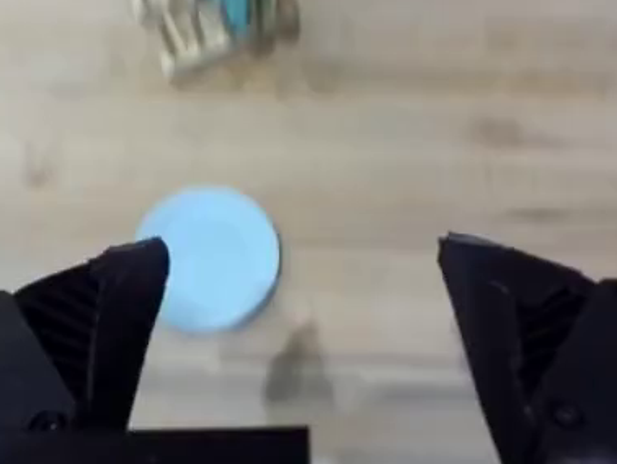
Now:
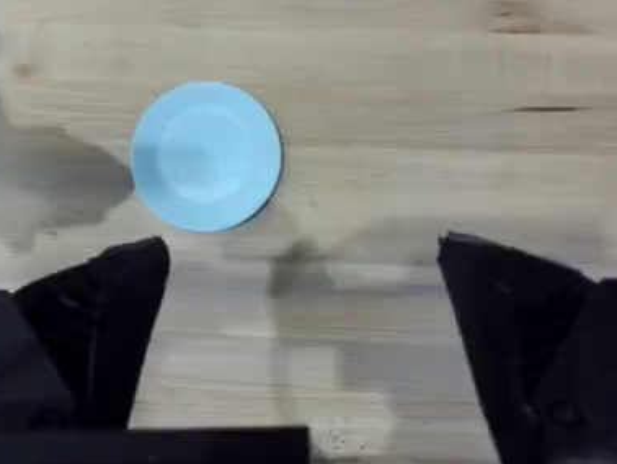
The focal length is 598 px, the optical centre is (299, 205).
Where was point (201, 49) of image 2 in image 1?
[206, 161]
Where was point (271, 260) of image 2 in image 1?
[269, 359]
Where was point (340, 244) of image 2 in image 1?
[338, 340]
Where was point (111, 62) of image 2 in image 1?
[120, 172]
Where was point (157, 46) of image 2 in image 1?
[165, 158]
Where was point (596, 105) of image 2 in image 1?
[582, 211]
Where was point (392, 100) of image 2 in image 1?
[386, 207]
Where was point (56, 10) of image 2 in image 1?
[73, 126]
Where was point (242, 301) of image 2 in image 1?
[236, 408]
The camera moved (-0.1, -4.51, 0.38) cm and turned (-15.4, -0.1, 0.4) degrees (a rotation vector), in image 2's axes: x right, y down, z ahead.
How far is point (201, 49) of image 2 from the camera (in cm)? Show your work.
In image 1: (206, 161)
Lens distortion: small
Corrected for the turn = (206, 161) rotated by (15.4, 0.1, -0.4) degrees = (201, -7)
Parallax in y = -7 - 49 = -56 px
Pixels from centre = -7 - 205 = -212 px
Depth = (focal length * move down - pixels from centre * move ahead) / parallax = (598 * (-4.51) - (-212) * 0.38) / (-56) = (-2696.98 - (-80.56)) / (-56) = -2616.42 / (-56) = 46.7 cm
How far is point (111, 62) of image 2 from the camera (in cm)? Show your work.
In image 1: (120, 172)
Lens distortion: small
Corrected for the turn = (120, 172) rotated by (15.4, 0.1, -0.4) degrees = (111, 6)
Parallax in y = 6 - 62 = -56 px
Pixels from centre = 6 - 205 = -199 px
Depth = (focal length * move down - pixels from centre * move ahead) / parallax = (598 * (-4.51) - (-199) * 0.38) / (-56) = (-2696.98 - (-75.62)) / (-56) = -2621.36 / (-56) = 46.8 cm
